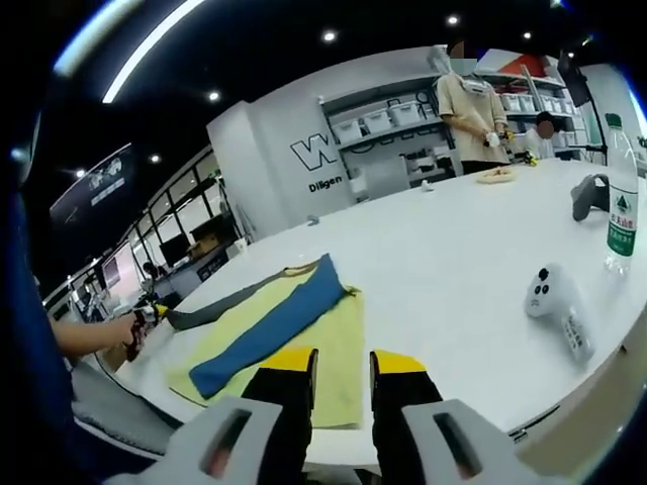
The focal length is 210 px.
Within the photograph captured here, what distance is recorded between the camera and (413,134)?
239.1 centimetres

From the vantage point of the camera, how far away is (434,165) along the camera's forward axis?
6.770ft

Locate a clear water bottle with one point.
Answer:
(619, 207)

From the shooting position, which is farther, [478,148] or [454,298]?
[478,148]

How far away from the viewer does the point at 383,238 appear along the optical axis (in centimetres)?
58.0

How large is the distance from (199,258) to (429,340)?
2.52m

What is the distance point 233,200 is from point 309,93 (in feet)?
6.02

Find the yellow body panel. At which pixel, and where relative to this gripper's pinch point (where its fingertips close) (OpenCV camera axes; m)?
(329, 354), offset (-0.020, 0.075, 0.127)

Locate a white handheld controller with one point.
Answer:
(558, 303)

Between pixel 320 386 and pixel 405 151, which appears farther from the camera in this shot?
pixel 405 151

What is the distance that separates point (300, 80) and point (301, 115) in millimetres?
588

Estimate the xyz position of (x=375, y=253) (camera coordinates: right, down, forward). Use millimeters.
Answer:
(97, -1, 510)

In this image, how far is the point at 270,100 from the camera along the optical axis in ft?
7.84

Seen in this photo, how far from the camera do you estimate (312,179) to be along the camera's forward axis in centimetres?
280.6

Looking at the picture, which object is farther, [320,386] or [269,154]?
[269,154]

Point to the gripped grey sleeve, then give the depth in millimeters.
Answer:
[217, 306], 547 millimeters

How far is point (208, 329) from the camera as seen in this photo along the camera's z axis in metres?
0.44

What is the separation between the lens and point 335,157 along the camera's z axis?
2.66 metres

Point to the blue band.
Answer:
[275, 324]

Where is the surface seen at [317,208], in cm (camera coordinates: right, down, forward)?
(-24.7, -62.9, 295.3)

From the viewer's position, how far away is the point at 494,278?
0.25m

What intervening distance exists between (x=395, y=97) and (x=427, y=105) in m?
0.45
